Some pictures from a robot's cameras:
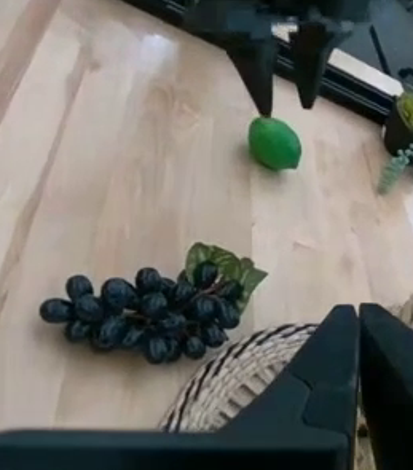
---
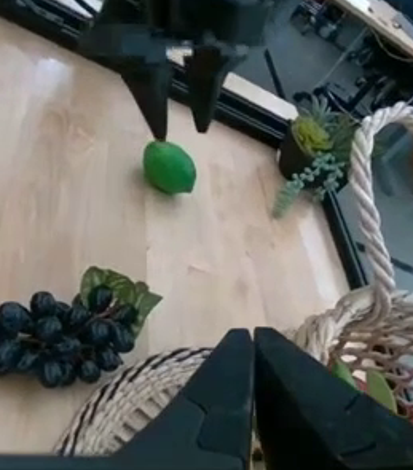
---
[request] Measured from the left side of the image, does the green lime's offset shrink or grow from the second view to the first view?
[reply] grow
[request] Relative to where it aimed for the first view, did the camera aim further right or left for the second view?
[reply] right
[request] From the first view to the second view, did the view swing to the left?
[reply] no
